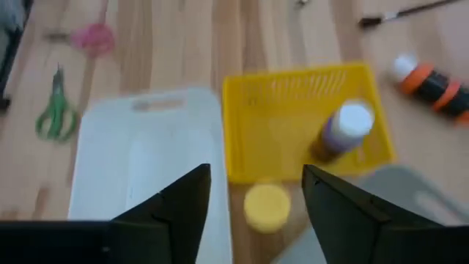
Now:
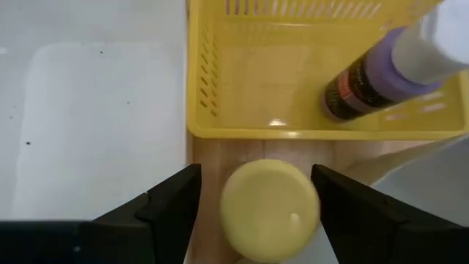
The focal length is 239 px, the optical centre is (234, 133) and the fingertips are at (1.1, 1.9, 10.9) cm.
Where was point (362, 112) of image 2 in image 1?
[335, 155]
